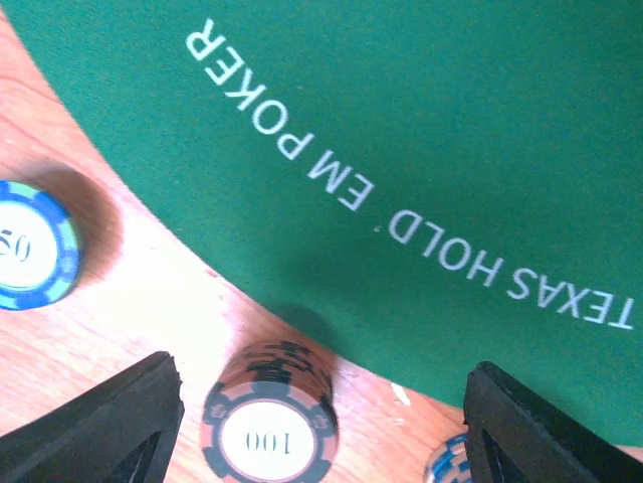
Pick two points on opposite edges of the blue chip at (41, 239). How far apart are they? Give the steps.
Physical size ≈ 3.6 cm
Edge pixels: (41, 190), (41, 306)
Apparent size = 306 - 190 = 116 px
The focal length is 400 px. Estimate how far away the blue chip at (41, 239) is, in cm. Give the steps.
Distance from the camera = focal length × physical size / apparent size = 400 × 3.6 / 116 = 12.4 cm
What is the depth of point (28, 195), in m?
0.115
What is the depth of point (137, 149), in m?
0.122
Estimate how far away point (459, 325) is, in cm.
12.9
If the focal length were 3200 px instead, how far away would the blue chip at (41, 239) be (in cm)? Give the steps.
Distance from the camera = focal length × physical size / apparent size = 3200 × 3.6 / 116 = 99.3 cm
